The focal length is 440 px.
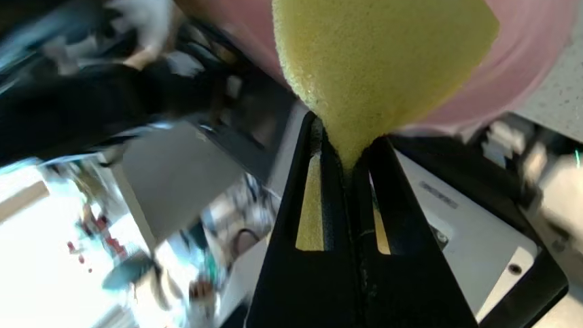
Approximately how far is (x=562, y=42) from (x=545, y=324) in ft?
0.905

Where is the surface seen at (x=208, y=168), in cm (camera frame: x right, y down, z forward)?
(-32.0, 1.4, 171.1)

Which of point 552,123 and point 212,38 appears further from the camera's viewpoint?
point 212,38

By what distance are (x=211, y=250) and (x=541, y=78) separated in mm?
1860

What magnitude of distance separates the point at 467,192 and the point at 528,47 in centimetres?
20.2

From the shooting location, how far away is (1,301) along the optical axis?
127.06 inches

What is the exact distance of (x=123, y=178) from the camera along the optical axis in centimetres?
142.3

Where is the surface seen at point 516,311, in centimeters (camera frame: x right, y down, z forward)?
(21.5, 14.0, 41.8)

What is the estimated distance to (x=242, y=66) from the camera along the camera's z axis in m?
0.533

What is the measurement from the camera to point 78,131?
434 millimetres

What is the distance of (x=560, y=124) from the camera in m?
0.276

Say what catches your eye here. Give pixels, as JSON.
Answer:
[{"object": "sponge", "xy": [371, 35]}]

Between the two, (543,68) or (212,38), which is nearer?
(543,68)

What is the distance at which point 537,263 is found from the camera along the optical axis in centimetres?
40.0

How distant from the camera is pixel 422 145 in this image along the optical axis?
0.484 m

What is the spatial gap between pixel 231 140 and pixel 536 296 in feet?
1.278

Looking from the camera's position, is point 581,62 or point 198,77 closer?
point 581,62

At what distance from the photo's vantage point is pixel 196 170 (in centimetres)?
167.3
